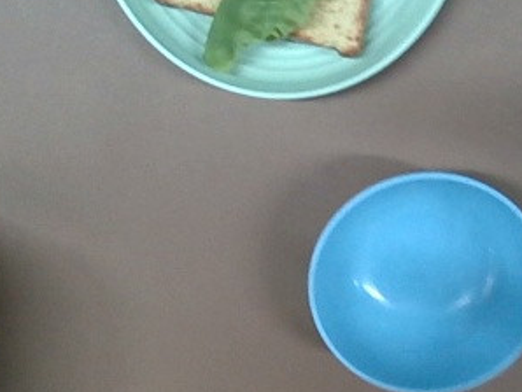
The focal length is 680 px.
Query: Any idea how wide the blue bowl located at column 430, row 265 is in cm?
Result: It measures about 13.4 centimeters.
